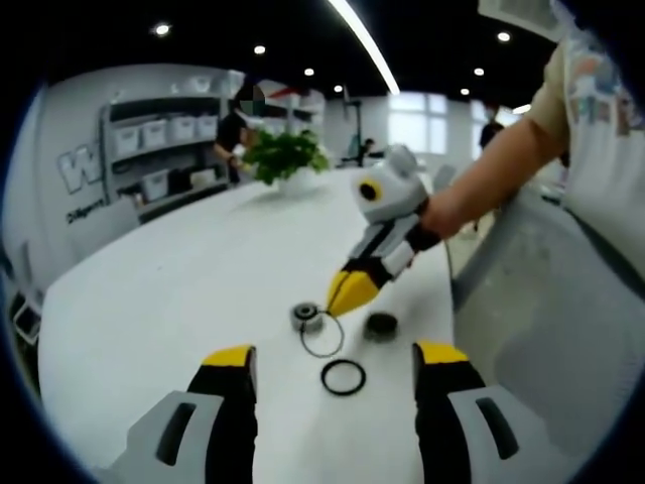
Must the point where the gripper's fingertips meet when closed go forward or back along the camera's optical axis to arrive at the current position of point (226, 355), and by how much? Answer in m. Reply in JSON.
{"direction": "back", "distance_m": 0.028}

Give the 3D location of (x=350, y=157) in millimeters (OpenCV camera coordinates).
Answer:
(192, -903, 2006)

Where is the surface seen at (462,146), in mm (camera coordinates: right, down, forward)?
(2974, -2303, 3814)

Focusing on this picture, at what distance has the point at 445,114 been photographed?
3669mm

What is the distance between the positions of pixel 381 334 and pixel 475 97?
565.9cm

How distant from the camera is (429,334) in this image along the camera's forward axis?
234 mm

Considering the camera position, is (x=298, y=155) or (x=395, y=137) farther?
(x=395, y=137)

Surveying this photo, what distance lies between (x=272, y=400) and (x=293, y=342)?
0.081 m

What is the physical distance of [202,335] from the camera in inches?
9.29

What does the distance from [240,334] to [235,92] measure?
2880mm

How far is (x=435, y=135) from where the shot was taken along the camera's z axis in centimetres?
396.5

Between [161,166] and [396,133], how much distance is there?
4.631 metres

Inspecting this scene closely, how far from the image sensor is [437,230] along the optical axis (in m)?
0.242

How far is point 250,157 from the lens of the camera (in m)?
0.793

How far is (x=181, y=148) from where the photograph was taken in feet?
6.493

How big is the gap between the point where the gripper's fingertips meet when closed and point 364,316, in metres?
0.167

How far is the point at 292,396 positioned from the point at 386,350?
11.6cm

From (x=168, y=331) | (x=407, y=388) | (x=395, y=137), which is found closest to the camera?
(x=407, y=388)

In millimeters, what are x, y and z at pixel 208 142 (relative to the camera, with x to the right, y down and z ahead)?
(-1604, -1378, 2223)

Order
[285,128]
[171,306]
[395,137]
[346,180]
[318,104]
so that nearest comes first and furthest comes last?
[171,306]
[346,180]
[285,128]
[318,104]
[395,137]

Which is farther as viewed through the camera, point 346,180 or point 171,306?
point 346,180

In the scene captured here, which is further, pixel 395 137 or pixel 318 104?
pixel 395 137

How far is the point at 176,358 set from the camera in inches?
7.66

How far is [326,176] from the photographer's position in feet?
4.554

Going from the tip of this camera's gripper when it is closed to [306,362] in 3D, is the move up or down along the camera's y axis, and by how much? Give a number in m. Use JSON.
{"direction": "down", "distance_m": 0.067}

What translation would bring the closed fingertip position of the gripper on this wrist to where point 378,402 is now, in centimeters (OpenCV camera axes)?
(4.2, 9.0, 4.8)

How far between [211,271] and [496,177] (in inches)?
20.03
